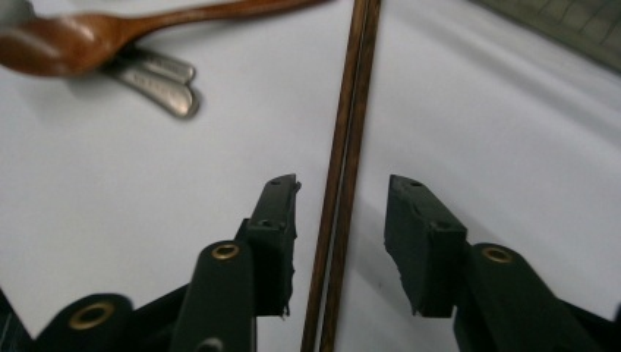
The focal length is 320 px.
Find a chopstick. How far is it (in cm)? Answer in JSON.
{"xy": [339, 194], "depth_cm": 14.6}
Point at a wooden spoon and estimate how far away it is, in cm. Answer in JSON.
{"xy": [60, 46], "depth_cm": 16.8}
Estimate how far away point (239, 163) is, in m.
0.156
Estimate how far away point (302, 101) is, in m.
0.161
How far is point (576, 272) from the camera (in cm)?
12.3
